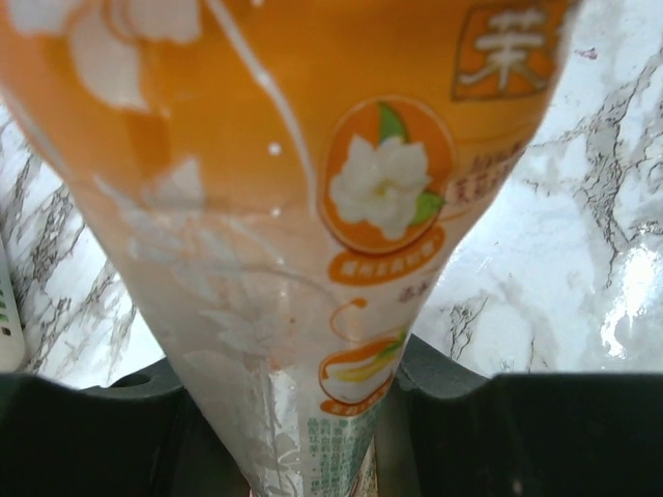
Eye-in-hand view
[request] Between point (x=61, y=197) and point (x=642, y=285), what's closest to the camera?
[reply] Point (x=642, y=285).
[request] Give the depth of point (x=604, y=132) relative to the camera. (Unit: inches)
[reply] Around 8.0 inches.
[request] Checking: how far is point (x=589, y=118) from my camera right now? (Unit: inches)
[reply] Around 8.1 inches.
